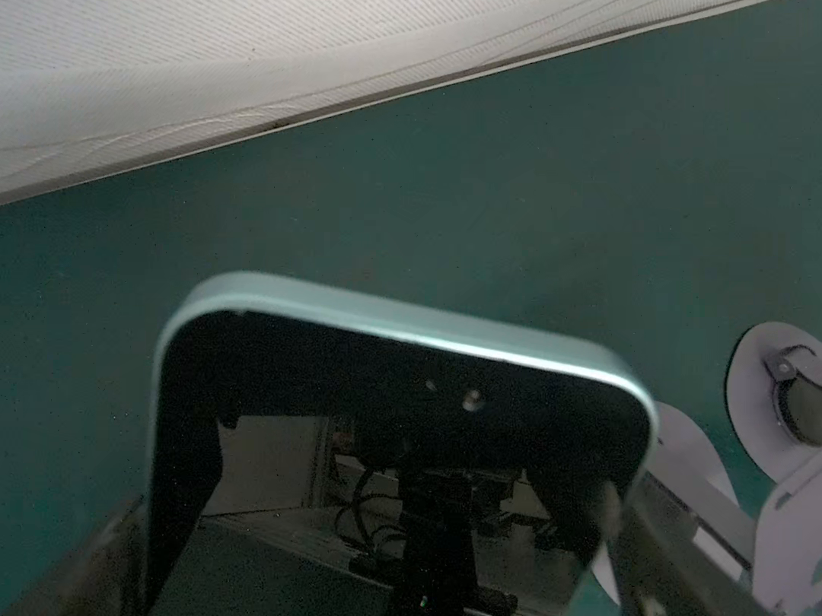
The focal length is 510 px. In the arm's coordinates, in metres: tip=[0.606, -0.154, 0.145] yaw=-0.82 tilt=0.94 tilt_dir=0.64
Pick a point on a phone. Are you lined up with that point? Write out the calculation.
Phone: at (392, 364)
Where the gripper would land if it went straight down: (326, 517)
Offset right in the image ≈ -0.003 m
Offset up in the image ≈ 0.018 m
Image right, in the arm's axes = (cos(yaw), sin(yaw)) = (cos(-0.82), sin(-0.82)) = (0.682, -0.731)
Image up, in the arm's axes = (-sin(yaw), cos(yaw)) = (0.731, 0.682)
Move = offset right * image right + offset up * image up = -0.003 * (0.682, -0.731) + 0.018 * (0.731, 0.682) = (0.011, 0.014) m
Goal = tip + move = (0.606, -0.154) + (0.011, 0.014) = (0.617, -0.140) m
Length of the move = sqrt(0.011^2 + 0.014^2) = 0.018 m
Lined up (within 0.02 m)? 0.018 < 0.02, so yes
